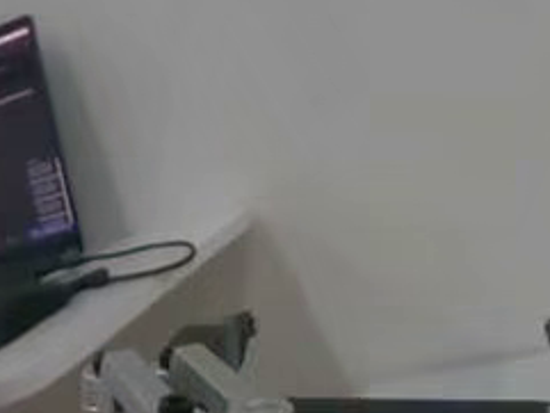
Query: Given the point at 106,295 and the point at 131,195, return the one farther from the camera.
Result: The point at 131,195.
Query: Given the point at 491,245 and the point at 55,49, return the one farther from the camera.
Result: The point at 55,49.
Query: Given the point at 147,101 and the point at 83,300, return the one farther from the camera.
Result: The point at 147,101.
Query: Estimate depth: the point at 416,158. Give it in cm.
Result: Approximately 70.5cm.
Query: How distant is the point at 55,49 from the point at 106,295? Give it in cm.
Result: Approximately 33.1cm.
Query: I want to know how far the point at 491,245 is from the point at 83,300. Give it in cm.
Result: Approximately 36.4cm.
